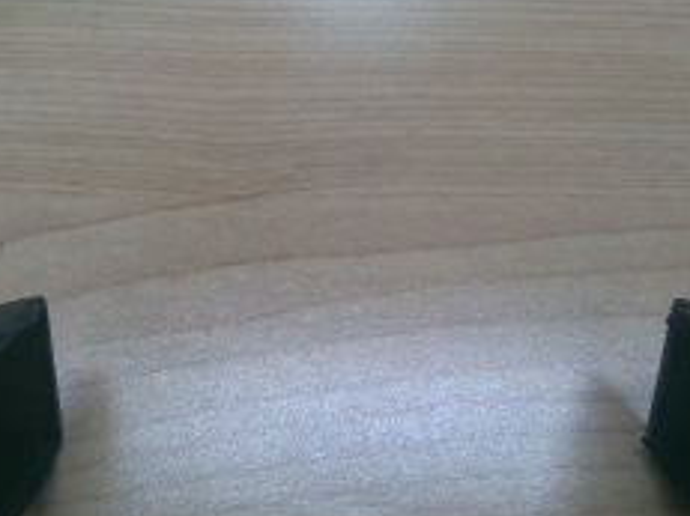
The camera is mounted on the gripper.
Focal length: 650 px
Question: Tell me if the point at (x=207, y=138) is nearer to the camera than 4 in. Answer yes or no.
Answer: no

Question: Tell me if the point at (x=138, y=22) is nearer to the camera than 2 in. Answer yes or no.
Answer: no

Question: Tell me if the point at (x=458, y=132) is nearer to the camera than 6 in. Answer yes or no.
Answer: yes

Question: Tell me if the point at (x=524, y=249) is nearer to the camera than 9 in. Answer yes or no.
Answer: yes

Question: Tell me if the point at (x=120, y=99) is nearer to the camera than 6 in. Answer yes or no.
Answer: yes

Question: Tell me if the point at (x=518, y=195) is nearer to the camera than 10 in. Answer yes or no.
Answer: yes

